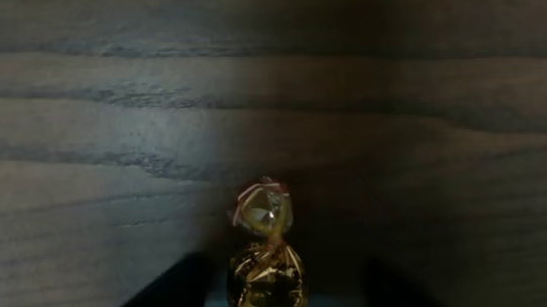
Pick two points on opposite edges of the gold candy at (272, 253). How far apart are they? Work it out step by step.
Actual size ≈ 1.7 cm
Endpoints: (233, 256), (296, 252)
Size in the image = sqrt((296 - 233)^2 + (256 - 252)^2) = 63 px
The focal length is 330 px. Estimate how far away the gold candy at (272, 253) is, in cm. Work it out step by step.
Distance = focal length * actual size / size in the image = 330 * 1.7 / 63 = 8.9 cm
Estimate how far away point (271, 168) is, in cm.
9.5
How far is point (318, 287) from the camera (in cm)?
10.0
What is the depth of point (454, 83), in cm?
9.3
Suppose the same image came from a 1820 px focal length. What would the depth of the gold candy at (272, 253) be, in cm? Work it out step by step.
Distance = focal length * actual size / size in the image = 1820 * 1.7 / 63 = 49.1 cm
